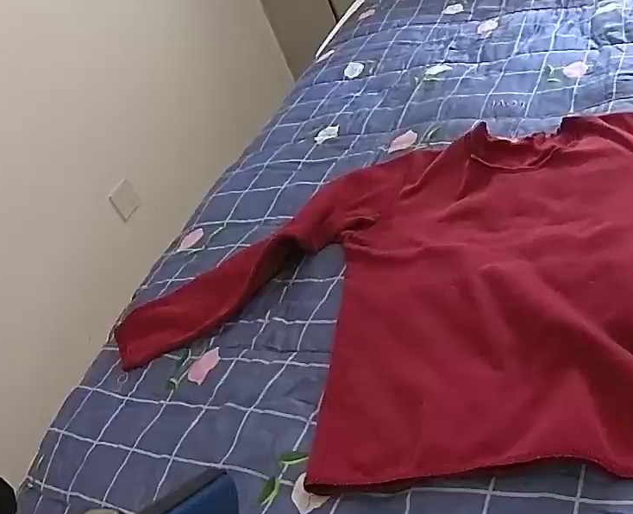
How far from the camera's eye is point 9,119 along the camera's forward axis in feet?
4.858

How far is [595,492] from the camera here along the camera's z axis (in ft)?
1.397

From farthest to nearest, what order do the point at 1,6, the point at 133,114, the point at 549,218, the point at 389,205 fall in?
the point at 133,114
the point at 1,6
the point at 389,205
the point at 549,218

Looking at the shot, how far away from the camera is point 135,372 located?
2.600 ft

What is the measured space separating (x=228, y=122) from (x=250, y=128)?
4.95 inches

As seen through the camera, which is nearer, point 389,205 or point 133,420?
point 133,420

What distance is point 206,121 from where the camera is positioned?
210.3 centimetres

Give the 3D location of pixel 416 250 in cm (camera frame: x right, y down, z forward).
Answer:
(11.3, -0.8, 72.5)

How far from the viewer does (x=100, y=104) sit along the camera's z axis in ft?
5.676

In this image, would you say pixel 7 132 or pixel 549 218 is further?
pixel 7 132

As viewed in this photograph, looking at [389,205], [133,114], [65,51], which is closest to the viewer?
[389,205]

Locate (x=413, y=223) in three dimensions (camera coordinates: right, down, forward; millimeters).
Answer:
(118, -41, 777)

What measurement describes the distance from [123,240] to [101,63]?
0.514 m

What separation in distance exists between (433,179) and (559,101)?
249 millimetres

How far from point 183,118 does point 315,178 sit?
1178 millimetres

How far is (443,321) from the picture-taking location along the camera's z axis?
24.76 inches

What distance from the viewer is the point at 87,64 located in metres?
1.685

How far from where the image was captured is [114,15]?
175.0cm

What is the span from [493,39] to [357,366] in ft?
2.566

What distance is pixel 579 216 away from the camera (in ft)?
2.166

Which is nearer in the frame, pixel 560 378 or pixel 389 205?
pixel 560 378

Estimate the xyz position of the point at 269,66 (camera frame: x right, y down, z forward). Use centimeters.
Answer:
(-19.7, -72.4, 238.0)

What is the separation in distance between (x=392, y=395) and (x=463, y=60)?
2.437 feet
